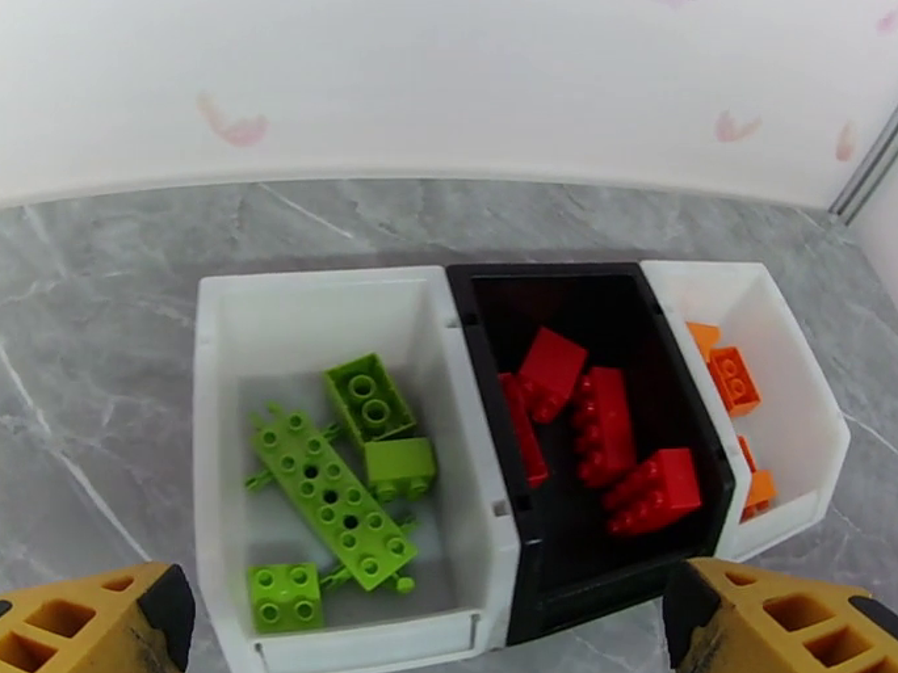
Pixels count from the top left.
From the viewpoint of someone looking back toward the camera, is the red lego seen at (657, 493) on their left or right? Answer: left
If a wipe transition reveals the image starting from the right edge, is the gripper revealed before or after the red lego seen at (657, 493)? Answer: after
